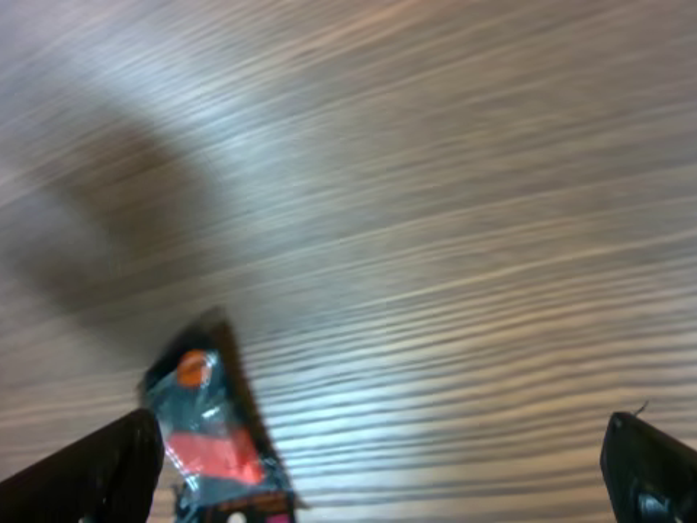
Question: Next: the spot at pixel [10, 148] or the spot at pixel [337, 60], which is closer to the camera?
Options: the spot at pixel [337, 60] | the spot at pixel [10, 148]
Answer: the spot at pixel [337, 60]

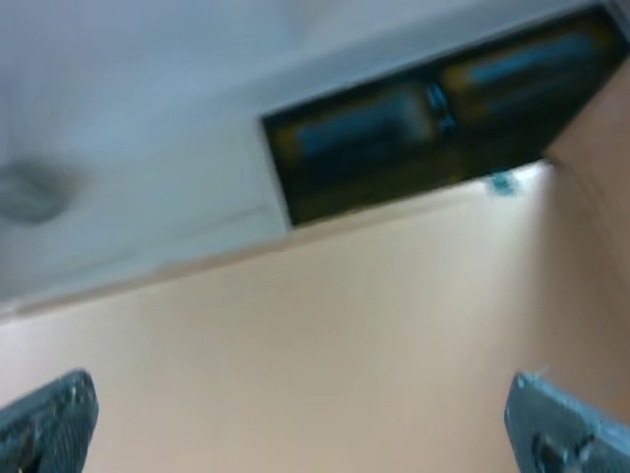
Question: Next: the spot at pixel [25, 238] or the spot at pixel [63, 34], which is closer to the camera?
Options: the spot at pixel [25, 238] | the spot at pixel [63, 34]
Answer: the spot at pixel [63, 34]

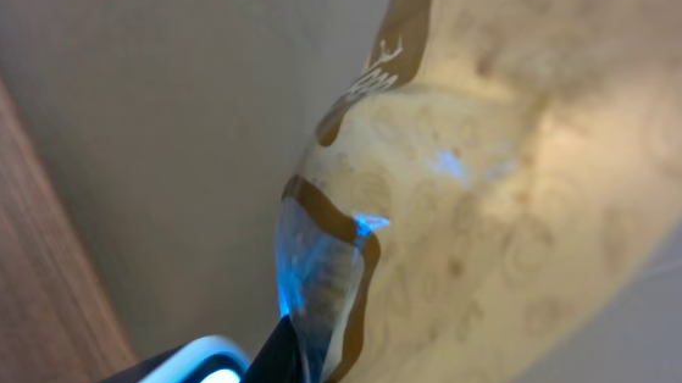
Question: Next: the spot at pixel [276, 379] or the spot at pixel [234, 95], which is closer to the camera?
Options: the spot at pixel [276, 379] | the spot at pixel [234, 95]
Answer: the spot at pixel [276, 379]

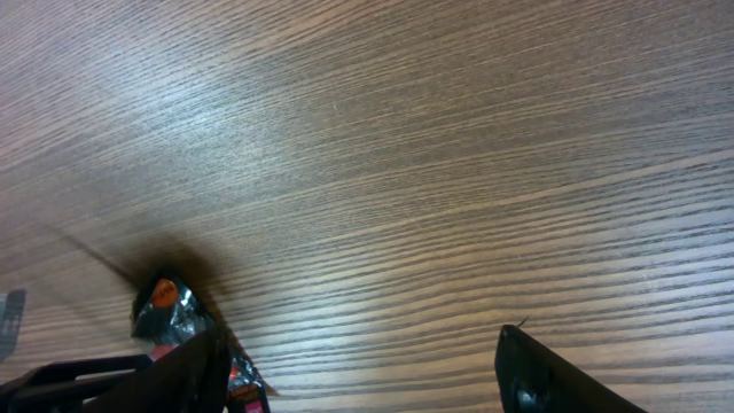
Question: Next: the spot at pixel [500, 197] or the spot at pixel [281, 310], which is closer to the camera?
Options: the spot at pixel [500, 197] | the spot at pixel [281, 310]
Answer: the spot at pixel [500, 197]

